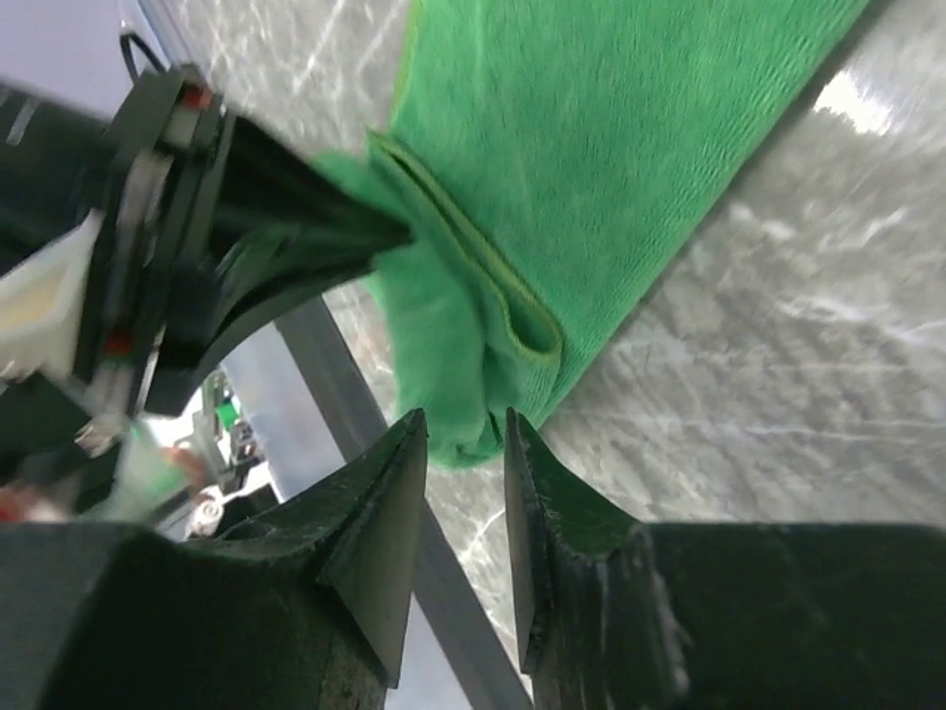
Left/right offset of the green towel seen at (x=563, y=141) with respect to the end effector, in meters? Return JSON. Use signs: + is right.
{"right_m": 0.030}
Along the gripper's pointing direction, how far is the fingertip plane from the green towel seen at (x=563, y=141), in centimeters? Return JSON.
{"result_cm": 9.4}
